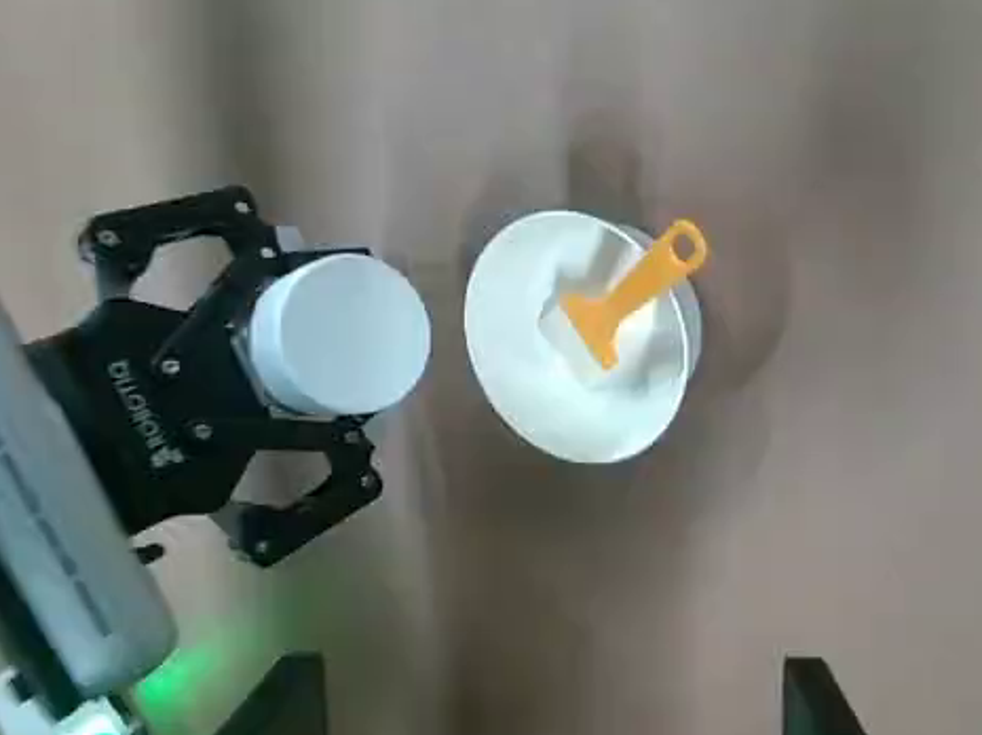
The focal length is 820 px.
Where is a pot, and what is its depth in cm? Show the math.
Location: (343, 334)
Edge pixels: (247, 346), (430, 324)
Size in the image = sqrt((430 - 247)^2 + (346 - 324)^2) = 184 px
Physical size: about 5.9 cm
Distance = focal length * physical size / size in the image = 820 * 5.9 / 184 = 26.3 cm
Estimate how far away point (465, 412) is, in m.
0.481
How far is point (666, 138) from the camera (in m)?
0.373
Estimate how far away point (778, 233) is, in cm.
36.1
